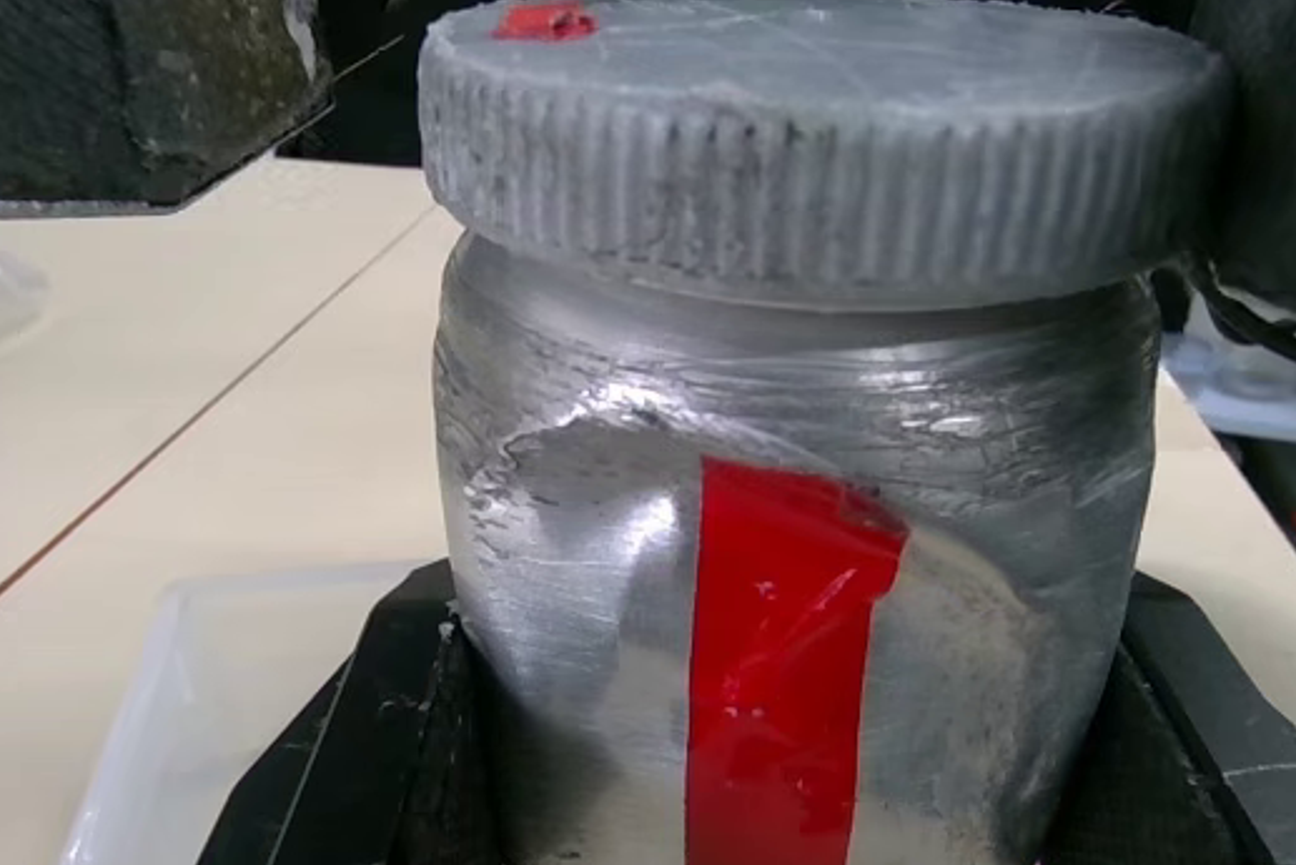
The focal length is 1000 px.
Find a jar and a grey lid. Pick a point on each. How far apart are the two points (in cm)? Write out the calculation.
Jar: pixel (788, 715), depth ≈ 6.2 cm
Grey lid: pixel (813, 126), depth ≈ 5.0 cm
Difference in the image plane ≈ 3.3 cm
Depth difference = 6.2 - 5.0 = 1.2 cm
Distance = sqrt(difference in the image plane^2 + depth difference^2) = sqrt(3.3^2 + 1.2^2) = 3.5 cm
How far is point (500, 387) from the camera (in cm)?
6.3
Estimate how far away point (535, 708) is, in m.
0.07
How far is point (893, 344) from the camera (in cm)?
5.5
